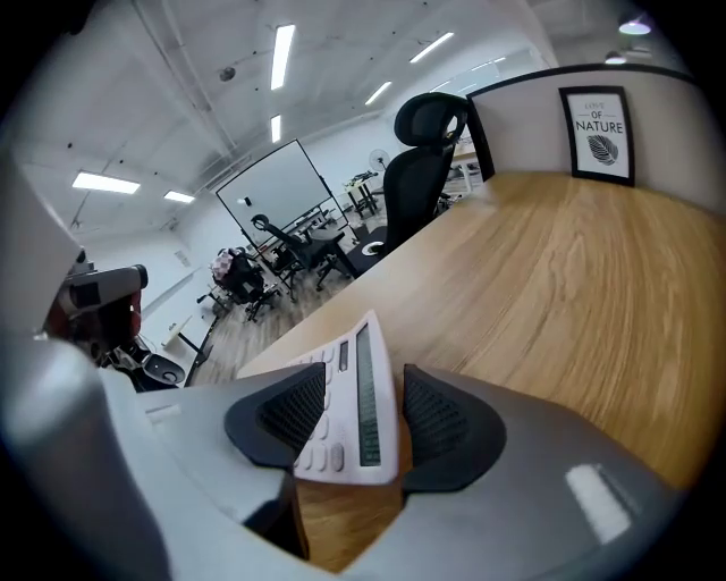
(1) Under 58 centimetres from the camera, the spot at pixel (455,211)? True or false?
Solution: True
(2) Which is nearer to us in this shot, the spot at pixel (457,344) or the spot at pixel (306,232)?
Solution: The spot at pixel (457,344)
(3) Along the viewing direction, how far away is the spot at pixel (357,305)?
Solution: Around 25.0 centimetres
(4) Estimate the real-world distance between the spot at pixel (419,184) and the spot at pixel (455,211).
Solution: Around 29.6 centimetres
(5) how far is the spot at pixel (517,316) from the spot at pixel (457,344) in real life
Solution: Around 6.3 centimetres
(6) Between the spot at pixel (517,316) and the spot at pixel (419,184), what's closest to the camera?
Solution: The spot at pixel (517,316)
